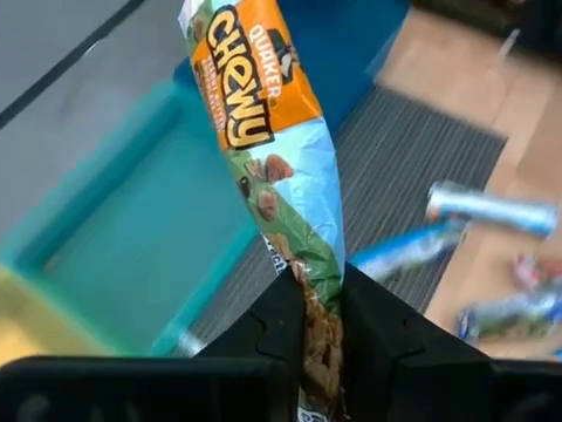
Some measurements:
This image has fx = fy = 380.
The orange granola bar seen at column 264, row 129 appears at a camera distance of 92 mm.
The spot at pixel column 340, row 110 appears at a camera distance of 483 mm.
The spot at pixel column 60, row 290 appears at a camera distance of 383 mm.
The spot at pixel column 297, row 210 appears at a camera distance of 90 mm.
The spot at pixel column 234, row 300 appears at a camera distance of 383 mm.
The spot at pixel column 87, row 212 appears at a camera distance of 415 mm.
